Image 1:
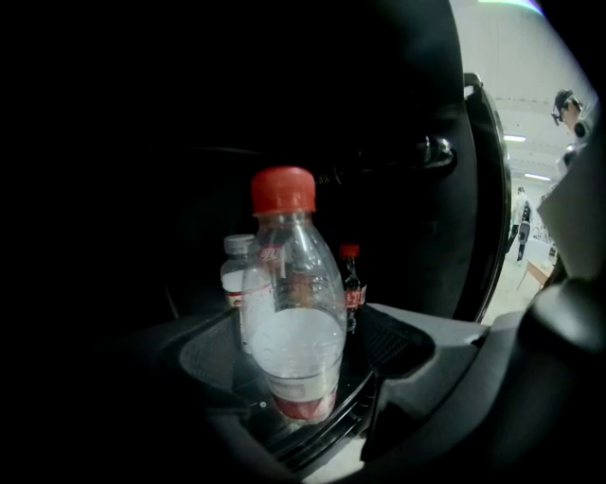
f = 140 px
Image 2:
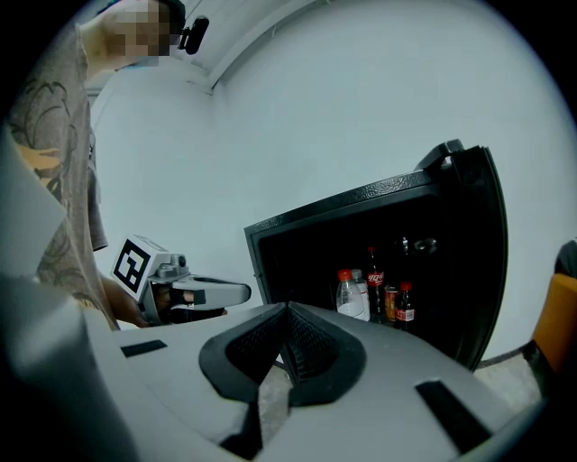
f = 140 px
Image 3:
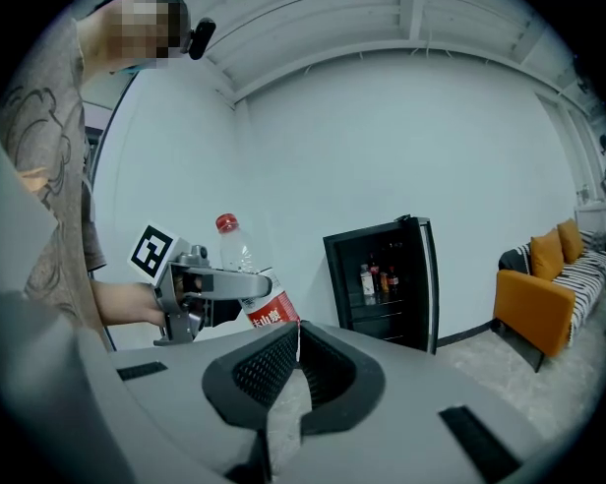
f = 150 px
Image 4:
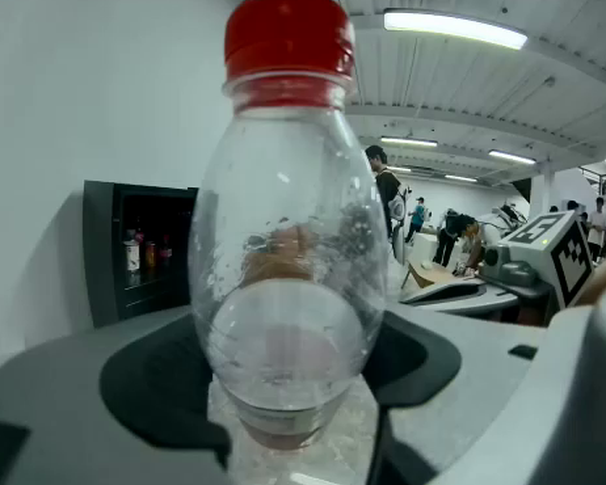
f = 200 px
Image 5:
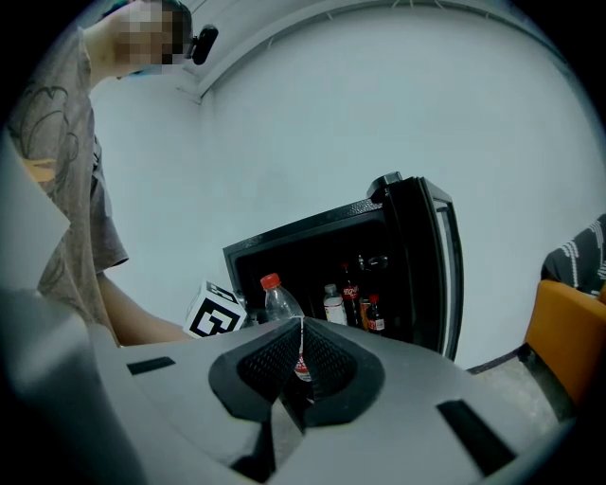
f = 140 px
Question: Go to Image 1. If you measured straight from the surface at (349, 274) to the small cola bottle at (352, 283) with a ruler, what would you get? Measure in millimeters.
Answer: 13 millimeters

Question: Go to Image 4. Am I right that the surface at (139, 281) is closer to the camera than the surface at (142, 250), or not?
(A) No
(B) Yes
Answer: (B)

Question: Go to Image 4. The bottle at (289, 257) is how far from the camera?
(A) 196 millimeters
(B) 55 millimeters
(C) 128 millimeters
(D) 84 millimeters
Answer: (B)

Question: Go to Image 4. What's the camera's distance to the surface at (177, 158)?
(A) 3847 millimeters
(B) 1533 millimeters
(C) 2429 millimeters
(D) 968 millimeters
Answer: (D)

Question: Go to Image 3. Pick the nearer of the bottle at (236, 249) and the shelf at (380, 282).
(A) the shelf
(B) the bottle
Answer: (B)

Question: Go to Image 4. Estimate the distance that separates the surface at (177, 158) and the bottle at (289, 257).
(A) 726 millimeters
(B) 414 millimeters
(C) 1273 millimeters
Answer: (C)

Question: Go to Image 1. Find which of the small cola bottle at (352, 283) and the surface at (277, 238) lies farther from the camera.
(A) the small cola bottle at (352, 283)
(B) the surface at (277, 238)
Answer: (A)

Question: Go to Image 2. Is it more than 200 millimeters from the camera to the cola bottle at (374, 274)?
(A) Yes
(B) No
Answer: (A)

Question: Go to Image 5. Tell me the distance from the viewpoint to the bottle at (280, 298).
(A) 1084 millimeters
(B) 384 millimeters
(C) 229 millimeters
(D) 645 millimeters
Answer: (C)

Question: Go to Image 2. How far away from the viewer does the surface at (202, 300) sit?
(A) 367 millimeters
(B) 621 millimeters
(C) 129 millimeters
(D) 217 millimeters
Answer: (C)

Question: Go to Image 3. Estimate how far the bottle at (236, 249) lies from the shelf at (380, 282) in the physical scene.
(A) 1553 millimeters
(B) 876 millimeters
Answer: (B)

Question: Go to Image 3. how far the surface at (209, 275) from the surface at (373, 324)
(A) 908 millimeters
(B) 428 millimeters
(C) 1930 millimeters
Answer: (A)

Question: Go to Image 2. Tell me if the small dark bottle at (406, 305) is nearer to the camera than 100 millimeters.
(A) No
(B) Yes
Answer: (A)

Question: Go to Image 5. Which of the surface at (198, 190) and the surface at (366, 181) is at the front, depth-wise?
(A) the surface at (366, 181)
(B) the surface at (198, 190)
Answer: (A)

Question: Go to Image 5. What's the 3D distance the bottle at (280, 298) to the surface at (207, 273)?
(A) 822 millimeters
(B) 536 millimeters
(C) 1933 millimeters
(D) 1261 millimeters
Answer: (A)

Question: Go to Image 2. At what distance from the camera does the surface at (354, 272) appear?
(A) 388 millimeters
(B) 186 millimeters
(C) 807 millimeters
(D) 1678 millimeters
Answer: (A)

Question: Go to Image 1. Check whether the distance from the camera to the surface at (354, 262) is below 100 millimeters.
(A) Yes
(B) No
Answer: (B)

